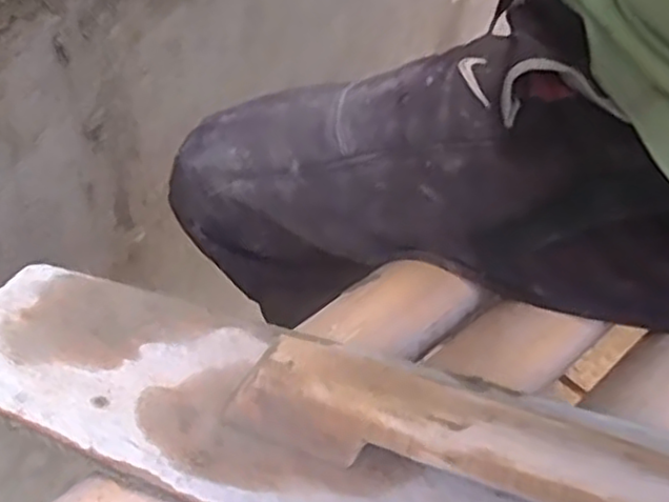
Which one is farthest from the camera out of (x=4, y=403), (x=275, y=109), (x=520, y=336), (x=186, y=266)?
(x=186, y=266)

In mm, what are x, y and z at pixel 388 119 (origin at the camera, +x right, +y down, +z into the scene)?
(33, -82, 481)

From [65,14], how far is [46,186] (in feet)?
0.689

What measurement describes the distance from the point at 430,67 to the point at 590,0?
10.3 centimetres

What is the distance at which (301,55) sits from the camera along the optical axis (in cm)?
121.9

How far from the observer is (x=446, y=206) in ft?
1.517

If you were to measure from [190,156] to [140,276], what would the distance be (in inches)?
22.94

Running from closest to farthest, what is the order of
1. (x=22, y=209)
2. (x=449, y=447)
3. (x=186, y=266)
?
(x=449, y=447) → (x=22, y=209) → (x=186, y=266)

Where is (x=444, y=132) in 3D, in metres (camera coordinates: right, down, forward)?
(0.065, -0.070, 0.457)

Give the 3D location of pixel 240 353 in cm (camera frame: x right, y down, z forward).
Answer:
(-5.4, 5.9, 40.7)

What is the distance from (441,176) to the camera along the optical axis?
0.459 metres

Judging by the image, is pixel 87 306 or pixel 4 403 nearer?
pixel 4 403

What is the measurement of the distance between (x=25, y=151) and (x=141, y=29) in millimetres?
204

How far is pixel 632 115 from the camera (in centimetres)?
42.1

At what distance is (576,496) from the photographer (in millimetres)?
301

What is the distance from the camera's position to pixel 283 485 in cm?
34.1

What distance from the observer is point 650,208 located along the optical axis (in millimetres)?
400

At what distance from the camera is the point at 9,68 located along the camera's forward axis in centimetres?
76.1

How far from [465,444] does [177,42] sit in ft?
2.564

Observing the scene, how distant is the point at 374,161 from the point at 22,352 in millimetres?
247

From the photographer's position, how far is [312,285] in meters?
0.592

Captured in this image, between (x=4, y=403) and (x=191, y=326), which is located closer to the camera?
(x=4, y=403)

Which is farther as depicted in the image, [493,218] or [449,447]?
[493,218]
